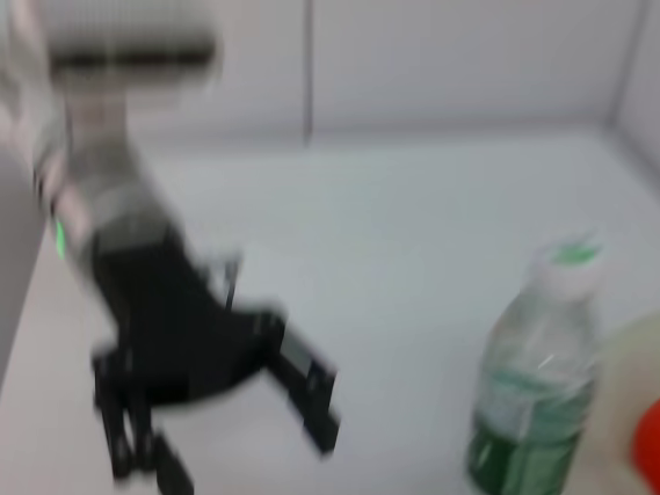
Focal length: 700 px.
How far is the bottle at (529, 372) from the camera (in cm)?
34.4
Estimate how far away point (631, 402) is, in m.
0.47
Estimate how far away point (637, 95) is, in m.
0.78
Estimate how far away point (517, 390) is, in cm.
34.6
